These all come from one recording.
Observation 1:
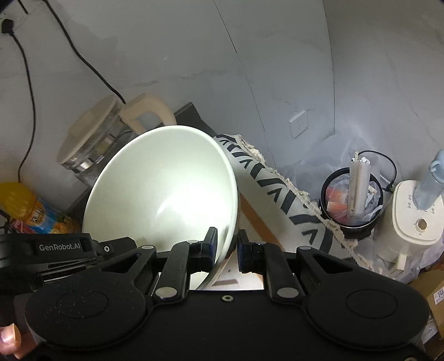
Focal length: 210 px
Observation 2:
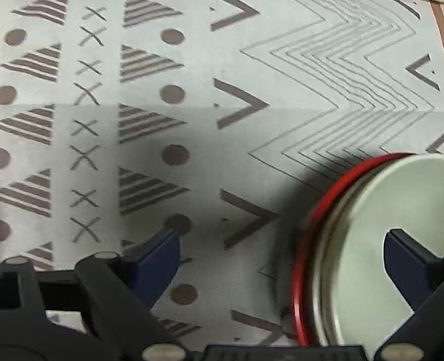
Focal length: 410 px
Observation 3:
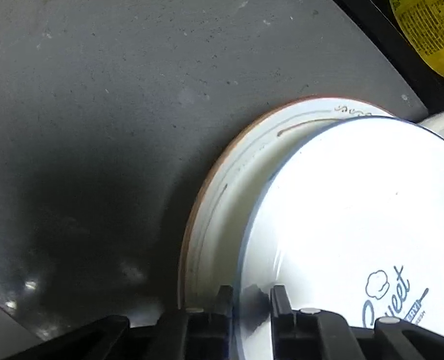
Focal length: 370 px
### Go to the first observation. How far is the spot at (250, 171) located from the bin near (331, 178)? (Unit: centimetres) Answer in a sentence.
The 3D distance between the spot at (250, 171) and the bin near (331, 178) comes to 45.7 cm.

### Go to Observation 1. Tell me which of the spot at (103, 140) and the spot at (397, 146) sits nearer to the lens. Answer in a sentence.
Between the spot at (103, 140) and the spot at (397, 146), the one more in the foreground is the spot at (103, 140).

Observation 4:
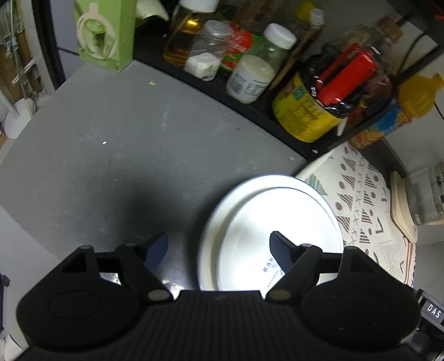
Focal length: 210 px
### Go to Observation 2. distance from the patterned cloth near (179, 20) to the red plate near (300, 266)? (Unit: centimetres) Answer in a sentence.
distance from the patterned cloth near (179, 20) to the red plate near (300, 266) is roughly 19.6 cm

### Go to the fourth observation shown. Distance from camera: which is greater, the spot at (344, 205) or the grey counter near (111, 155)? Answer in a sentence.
Between the spot at (344, 205) and the grey counter near (111, 155), the object deeper in the scene is the spot at (344, 205).

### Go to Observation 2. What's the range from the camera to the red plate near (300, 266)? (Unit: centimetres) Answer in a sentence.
The red plate near (300, 266) is at a depth of 20.0 cm.

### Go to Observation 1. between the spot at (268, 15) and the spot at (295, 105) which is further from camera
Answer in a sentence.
Between the spot at (268, 15) and the spot at (295, 105), the object deeper in the scene is the spot at (295, 105).

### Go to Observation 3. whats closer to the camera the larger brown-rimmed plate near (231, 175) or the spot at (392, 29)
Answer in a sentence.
Of the two, the larger brown-rimmed plate near (231, 175) and the spot at (392, 29), the one nearest the camera is the larger brown-rimmed plate near (231, 175).

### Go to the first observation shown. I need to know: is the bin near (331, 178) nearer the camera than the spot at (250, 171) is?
no

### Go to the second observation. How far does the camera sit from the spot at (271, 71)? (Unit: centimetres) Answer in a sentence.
Looking through the camera, the spot at (271, 71) is about 29.7 cm away.

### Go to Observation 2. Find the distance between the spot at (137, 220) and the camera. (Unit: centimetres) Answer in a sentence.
The spot at (137, 220) sits 25.6 cm from the camera.

